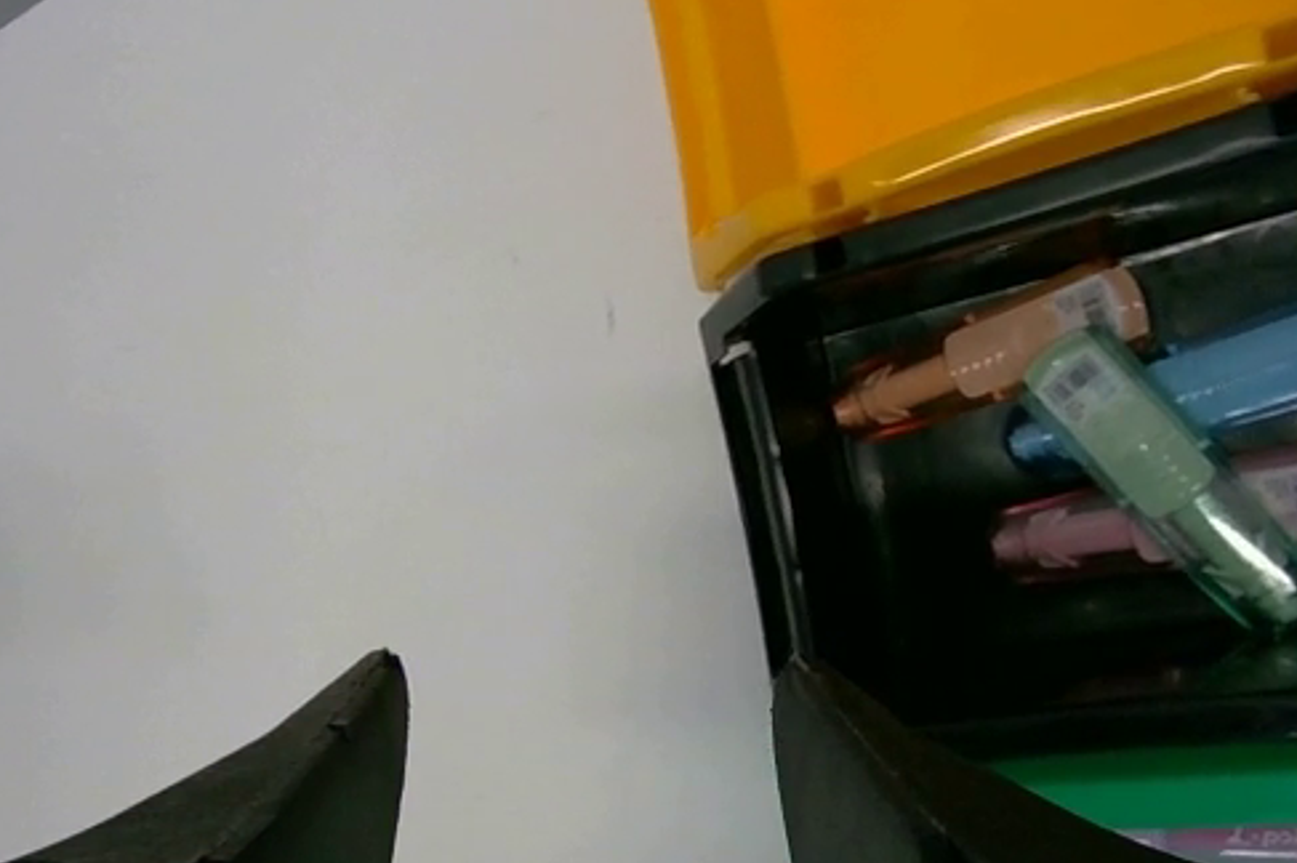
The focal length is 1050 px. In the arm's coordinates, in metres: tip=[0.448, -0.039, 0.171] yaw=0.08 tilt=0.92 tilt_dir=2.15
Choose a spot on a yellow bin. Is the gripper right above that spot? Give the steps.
Yellow bin: pixel (890, 41)
Spot straight below the gripper: (926, 551)
Gap right in the picture ≈ -0.011 m
Gap up in the picture ≈ 0.144 m
Picture right, in the arm's axes = (cos(yaw), sin(yaw)) = (cos(0.08), sin(0.08)) = (0.997, 0.080)
Picture up, in the arm's axes = (-sin(yaw), cos(yaw)) = (-0.080, 0.997)
Move = gap right · picture right + gap up · picture up = -0.011 · (0.997, 0.080) + 0.144 · (-0.080, 0.997) = (-0.022, 0.143) m
Target = tip + move = (0.448, -0.039) + (-0.022, 0.143) = (0.426, 0.104) m
Distance to move = √((-0.022)² + 0.143²) = 0.145 m
Lined up (within 0.02 m)? 0.145 ≥ 0.02, so no
